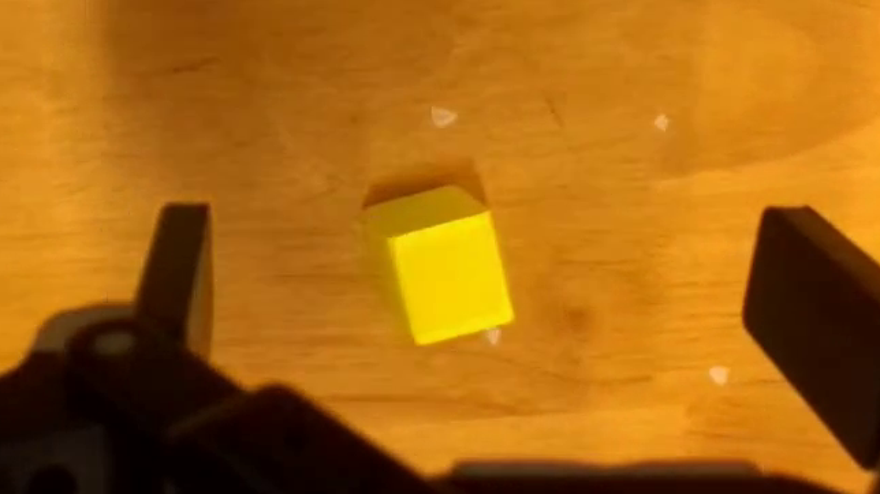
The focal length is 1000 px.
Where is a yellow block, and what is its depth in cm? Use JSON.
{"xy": [429, 231], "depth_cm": 27.4}
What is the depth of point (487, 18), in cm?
28.1
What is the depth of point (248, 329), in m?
0.311
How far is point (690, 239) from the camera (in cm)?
30.0
